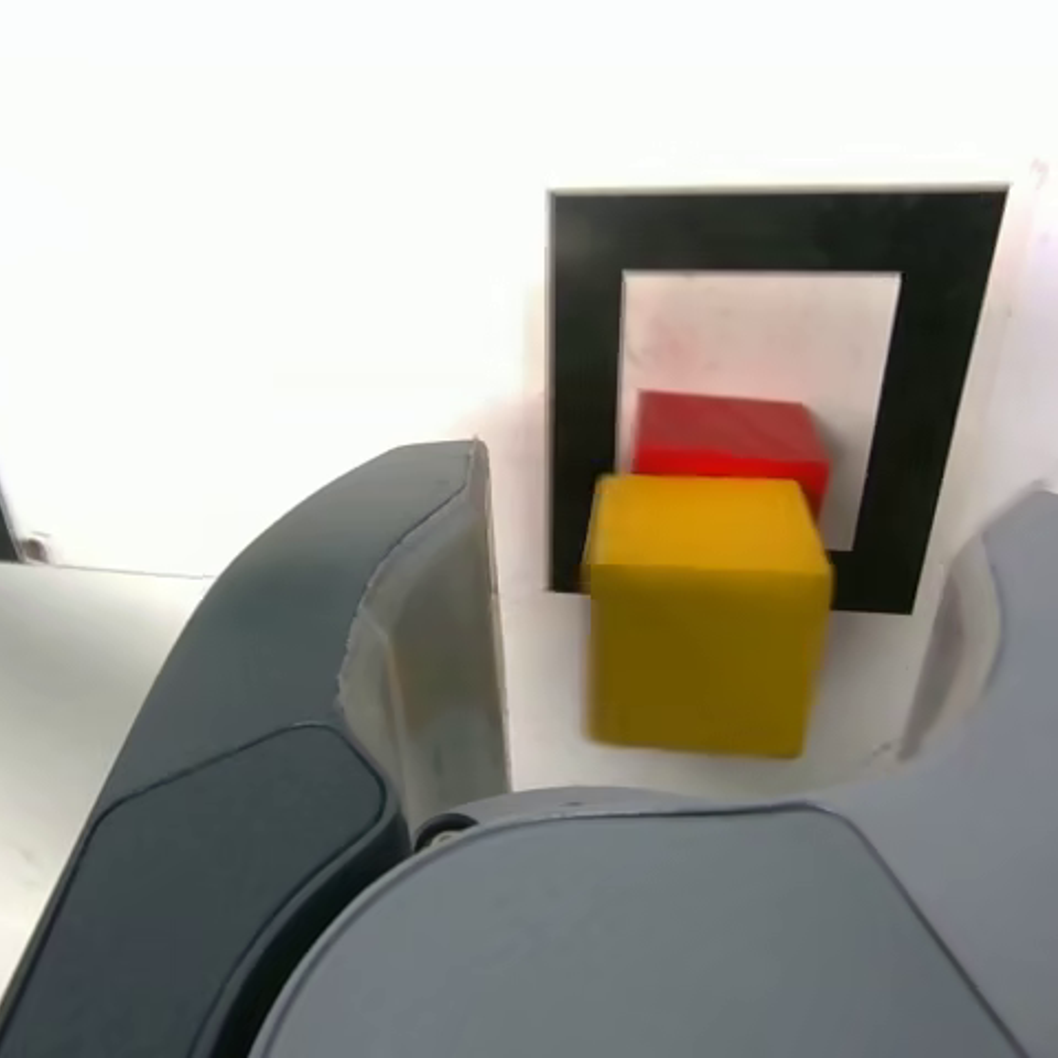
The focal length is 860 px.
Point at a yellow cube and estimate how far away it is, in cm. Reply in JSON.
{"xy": [708, 574], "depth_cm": 15.1}
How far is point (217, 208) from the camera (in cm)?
21.3
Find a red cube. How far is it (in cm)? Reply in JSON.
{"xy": [693, 435], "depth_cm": 18.9}
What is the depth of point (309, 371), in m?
0.228
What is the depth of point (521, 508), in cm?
23.5
